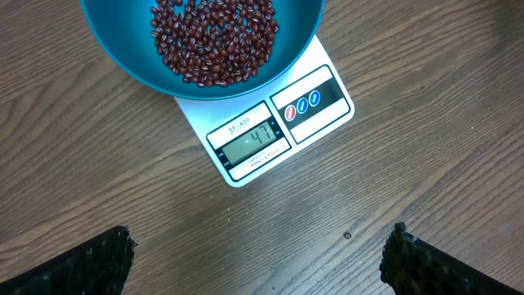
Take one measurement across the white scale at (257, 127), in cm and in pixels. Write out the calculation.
Real size ≈ 15.2 cm
Edge pixels: (203, 145), (333, 67)
Size in pixels = √((333 − 203)² + (145 − 67)²) = 152 px
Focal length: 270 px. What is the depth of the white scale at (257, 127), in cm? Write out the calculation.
Distance from the camera = focal length × real size / size in pixels = 270 × 15.2 / 152 = 27.0 cm
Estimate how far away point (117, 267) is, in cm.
8.7
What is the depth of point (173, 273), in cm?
27.5
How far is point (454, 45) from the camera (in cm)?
29.8
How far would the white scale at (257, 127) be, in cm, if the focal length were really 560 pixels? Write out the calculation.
Distance from the camera = focal length × real size / size in pixels = 560 × 15.2 / 152 = 56.0 cm
